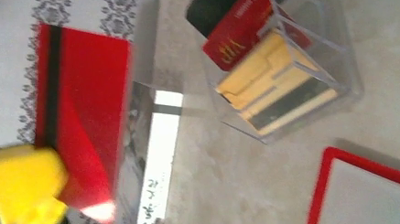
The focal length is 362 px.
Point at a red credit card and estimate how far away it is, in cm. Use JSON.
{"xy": [81, 115], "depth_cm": 16.1}
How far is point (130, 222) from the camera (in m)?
0.569
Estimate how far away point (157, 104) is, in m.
0.511
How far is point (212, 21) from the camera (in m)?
0.303
